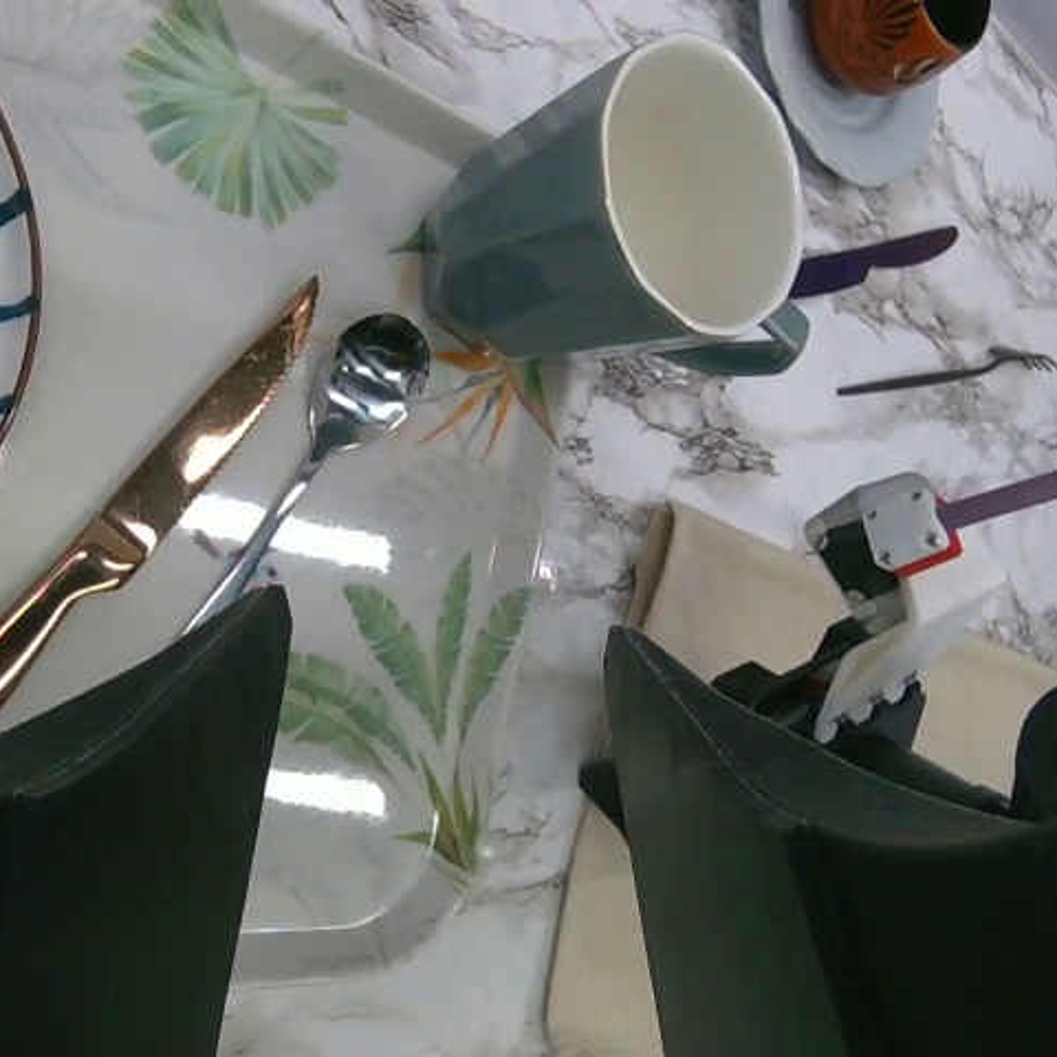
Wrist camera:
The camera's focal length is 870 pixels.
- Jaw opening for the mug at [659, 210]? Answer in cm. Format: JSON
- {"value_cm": 7.9}
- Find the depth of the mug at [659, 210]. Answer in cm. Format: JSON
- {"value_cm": 26.3}
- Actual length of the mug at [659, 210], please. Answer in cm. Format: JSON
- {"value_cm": 11.4}
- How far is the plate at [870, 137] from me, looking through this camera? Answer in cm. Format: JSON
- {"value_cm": 44.9}
